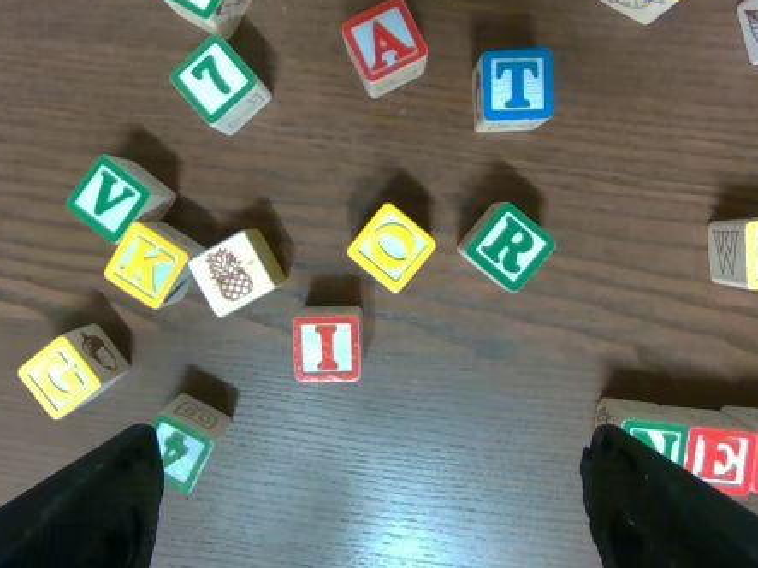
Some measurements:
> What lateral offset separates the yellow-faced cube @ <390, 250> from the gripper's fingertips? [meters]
Measured left/right from the fingertips, the yellow-faced cube @ <390, 250> sits 0.011 meters to the right.
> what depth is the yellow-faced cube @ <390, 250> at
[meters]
The camera is separated from the yellow-faced cube @ <390, 250> by 0.246 meters.
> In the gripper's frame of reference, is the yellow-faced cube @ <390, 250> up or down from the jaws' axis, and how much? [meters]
For the arm to point straight at the yellow-faced cube @ <390, 250>, its up/down shift in the gripper frame is 0.032 meters down.
